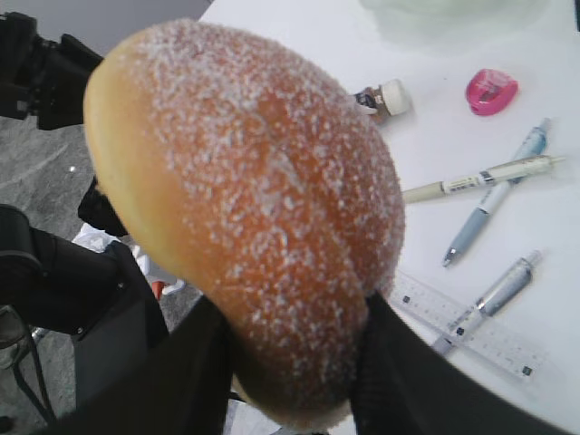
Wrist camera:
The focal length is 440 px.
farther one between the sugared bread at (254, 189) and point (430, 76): point (430, 76)
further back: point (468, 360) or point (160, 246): point (468, 360)
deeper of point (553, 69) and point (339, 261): point (553, 69)
